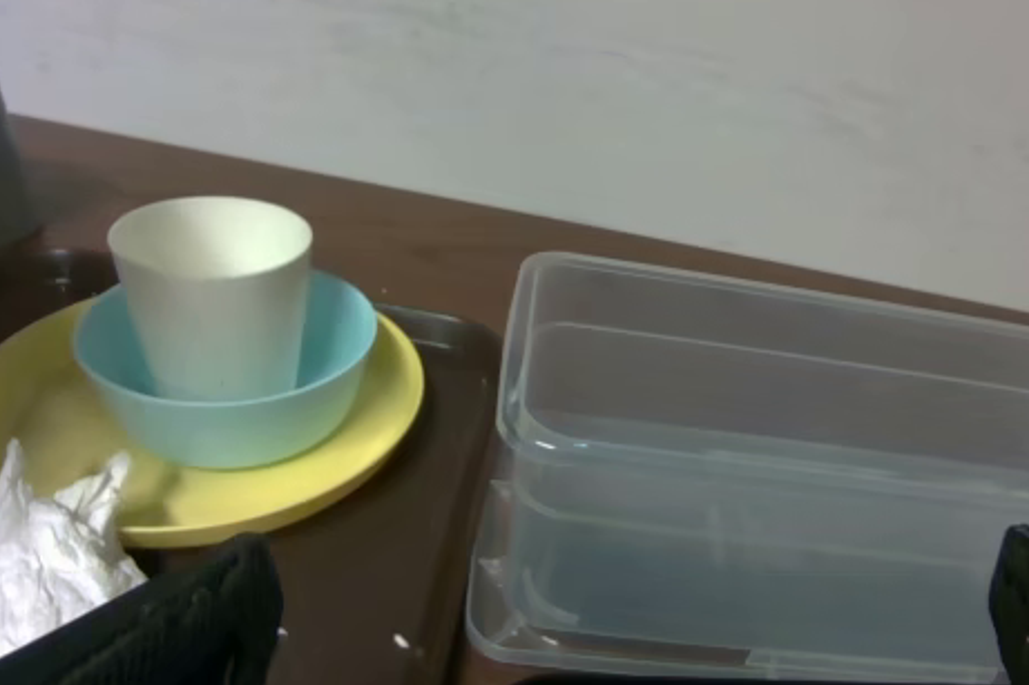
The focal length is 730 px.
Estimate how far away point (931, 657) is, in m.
0.29
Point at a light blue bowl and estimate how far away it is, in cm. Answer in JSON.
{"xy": [253, 431], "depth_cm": 29.1}
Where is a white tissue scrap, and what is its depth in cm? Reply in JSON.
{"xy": [50, 570], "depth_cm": 21.9}
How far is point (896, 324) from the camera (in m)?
0.34
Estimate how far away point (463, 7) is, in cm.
53.3
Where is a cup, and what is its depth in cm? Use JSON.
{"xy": [208, 251], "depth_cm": 31.5}
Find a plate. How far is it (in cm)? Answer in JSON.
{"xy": [25, 400], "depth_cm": 30.5}
